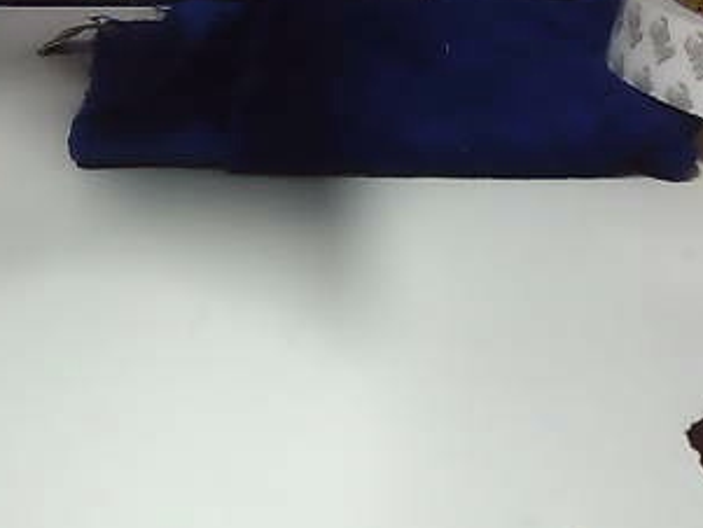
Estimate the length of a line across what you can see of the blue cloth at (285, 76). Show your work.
Physical span ≈ 20.5 cm
Endpoints: (93, 71), (628, 86)
Apparent span = √((628 - 93)² + (86 - 71)²) = 535 px
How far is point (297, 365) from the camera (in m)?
0.256
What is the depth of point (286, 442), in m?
0.232
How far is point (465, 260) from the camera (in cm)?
30.1
